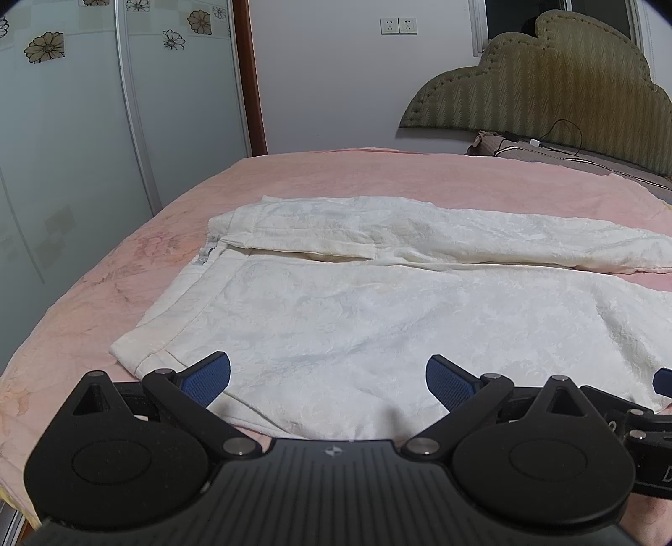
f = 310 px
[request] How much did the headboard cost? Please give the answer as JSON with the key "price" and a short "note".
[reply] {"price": null, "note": "The photo can't show what the headboard cost."}
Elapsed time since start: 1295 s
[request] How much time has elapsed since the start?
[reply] 1295 seconds
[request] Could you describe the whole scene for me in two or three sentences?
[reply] A white piece of fabric is spread out on a bed with a pink cover, with black gripper parts in the foreground. Behind the bed is a padded headboard with a scalloped top, against a pale wall with a power outlet. To the left are frosted sliding panels decorated with flowers.
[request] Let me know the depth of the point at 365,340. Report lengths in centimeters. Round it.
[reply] 23
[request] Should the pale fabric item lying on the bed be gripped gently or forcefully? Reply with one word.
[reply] Gently
